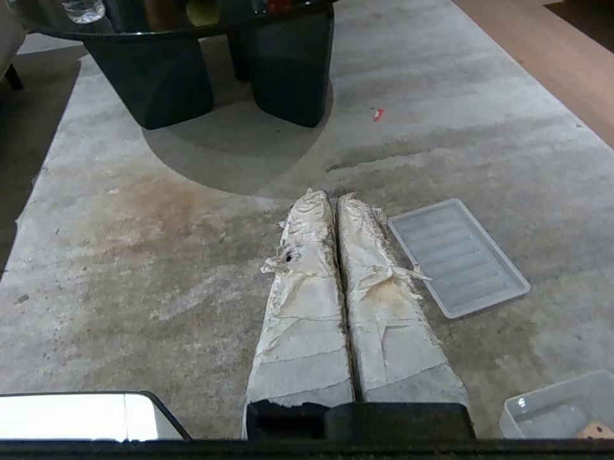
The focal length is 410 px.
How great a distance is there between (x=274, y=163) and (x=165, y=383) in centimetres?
61.3

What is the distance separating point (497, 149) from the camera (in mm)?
1085

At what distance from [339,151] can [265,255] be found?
0.390m

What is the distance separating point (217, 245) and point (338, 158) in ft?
1.327

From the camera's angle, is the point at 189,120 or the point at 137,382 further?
the point at 189,120

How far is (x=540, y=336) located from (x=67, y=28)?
1.037m

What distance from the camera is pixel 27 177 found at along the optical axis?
1.153m

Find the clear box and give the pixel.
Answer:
[580, 405]

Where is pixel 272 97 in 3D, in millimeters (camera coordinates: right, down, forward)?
(-103, -387, 1194)

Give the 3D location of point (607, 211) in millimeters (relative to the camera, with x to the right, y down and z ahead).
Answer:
(673, -41, 926)

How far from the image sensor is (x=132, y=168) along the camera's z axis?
114.3 cm

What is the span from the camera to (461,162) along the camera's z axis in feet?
3.481

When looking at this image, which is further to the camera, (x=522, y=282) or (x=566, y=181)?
(x=566, y=181)

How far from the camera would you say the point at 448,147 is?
1106mm

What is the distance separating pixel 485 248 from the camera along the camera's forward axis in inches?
34.66

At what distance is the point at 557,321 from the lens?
764 millimetres

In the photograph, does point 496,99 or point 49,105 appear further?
point 49,105

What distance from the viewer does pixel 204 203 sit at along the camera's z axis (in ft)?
3.378
